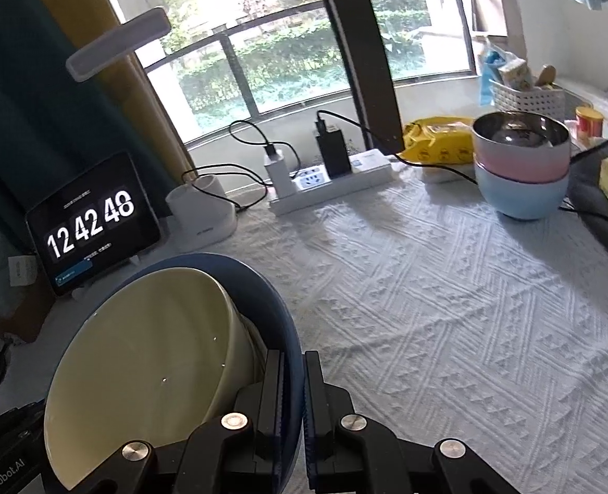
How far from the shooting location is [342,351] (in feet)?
0.867

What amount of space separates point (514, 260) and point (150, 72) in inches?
83.38

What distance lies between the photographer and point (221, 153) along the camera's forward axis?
1906 millimetres

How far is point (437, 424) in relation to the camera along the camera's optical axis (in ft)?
0.621

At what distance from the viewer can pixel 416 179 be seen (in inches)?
17.23

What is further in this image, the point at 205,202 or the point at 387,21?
the point at 387,21

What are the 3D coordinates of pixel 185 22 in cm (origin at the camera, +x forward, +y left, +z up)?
(148.3, 68.2, 137.0)

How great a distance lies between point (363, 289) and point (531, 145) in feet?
0.841

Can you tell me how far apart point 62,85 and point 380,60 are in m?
0.539

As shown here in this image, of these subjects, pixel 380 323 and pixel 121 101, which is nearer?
pixel 380 323

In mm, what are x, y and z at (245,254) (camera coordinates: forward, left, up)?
(417, 77, -9)

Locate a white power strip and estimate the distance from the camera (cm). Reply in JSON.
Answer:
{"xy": [336, 184], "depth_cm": 45.2}

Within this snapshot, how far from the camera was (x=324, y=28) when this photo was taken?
1607 millimetres

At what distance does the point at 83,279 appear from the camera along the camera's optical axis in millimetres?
463

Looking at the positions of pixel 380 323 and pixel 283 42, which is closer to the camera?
pixel 380 323

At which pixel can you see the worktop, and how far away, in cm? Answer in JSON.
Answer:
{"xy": [450, 324], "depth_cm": 25.0}

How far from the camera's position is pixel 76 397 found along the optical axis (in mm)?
127

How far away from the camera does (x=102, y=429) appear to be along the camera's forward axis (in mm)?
126
